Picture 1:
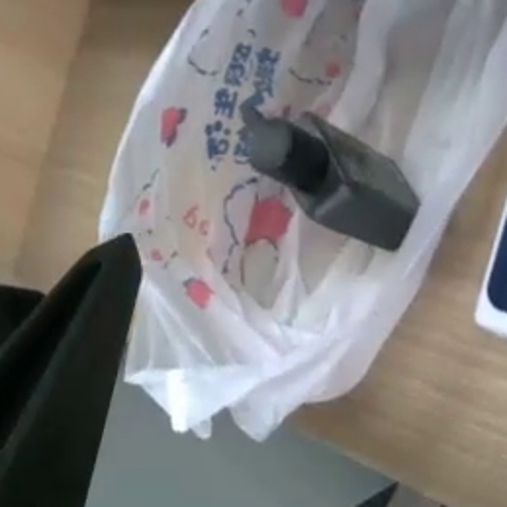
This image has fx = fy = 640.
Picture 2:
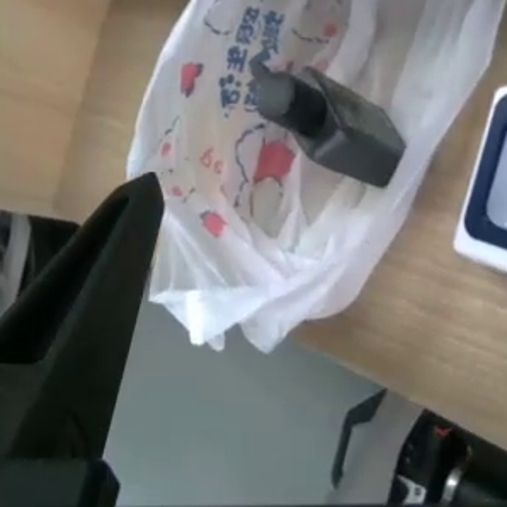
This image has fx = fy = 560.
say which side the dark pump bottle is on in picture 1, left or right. right
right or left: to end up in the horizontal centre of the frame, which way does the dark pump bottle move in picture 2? left
